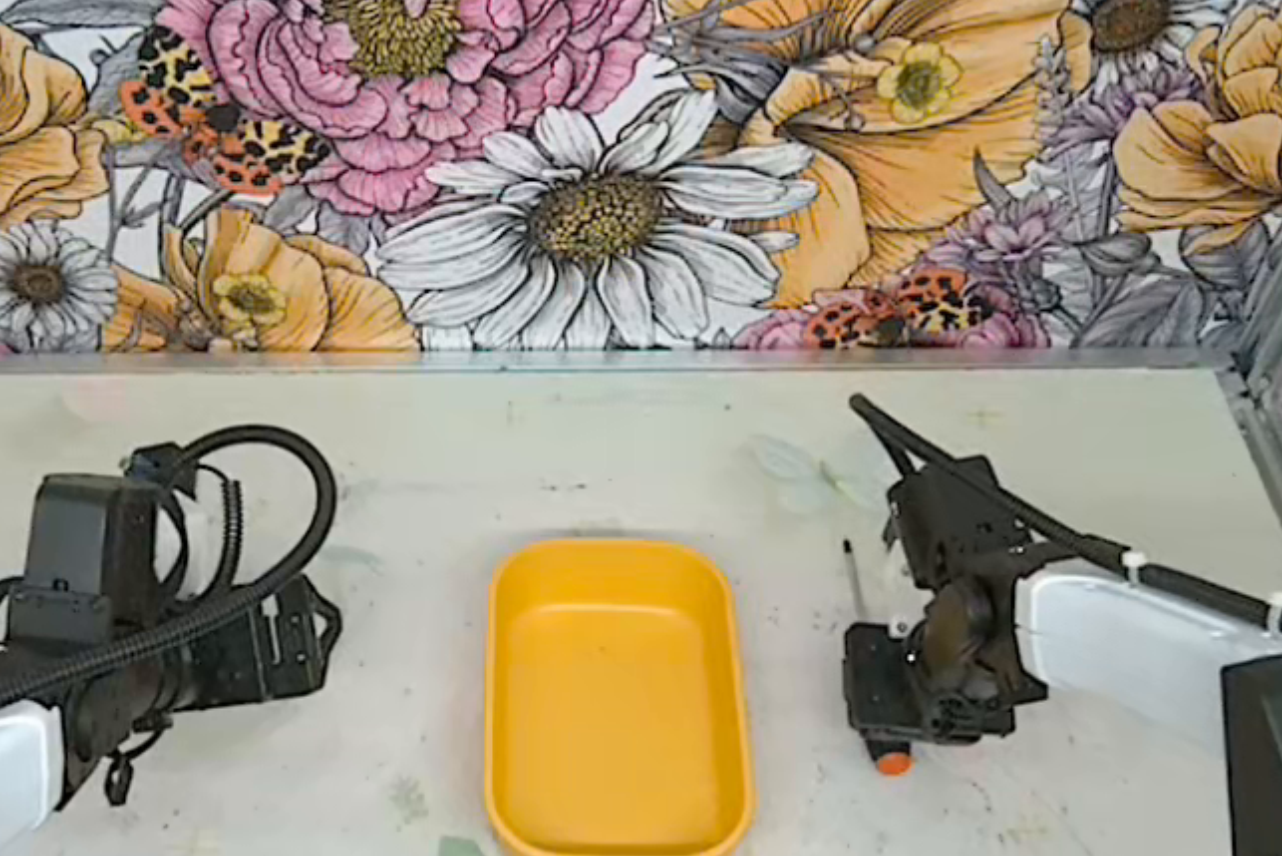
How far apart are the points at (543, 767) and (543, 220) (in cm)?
43.1
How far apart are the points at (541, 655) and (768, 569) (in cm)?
18.3
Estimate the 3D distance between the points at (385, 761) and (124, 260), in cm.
47.1
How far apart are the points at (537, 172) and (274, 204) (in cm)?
20.2
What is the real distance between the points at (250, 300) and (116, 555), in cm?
54.6
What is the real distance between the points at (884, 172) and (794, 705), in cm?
40.9
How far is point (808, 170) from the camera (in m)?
1.140
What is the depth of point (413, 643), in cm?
107.0
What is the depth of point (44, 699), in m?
0.636
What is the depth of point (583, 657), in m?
1.048
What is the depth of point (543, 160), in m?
1.133
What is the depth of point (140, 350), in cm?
127.9
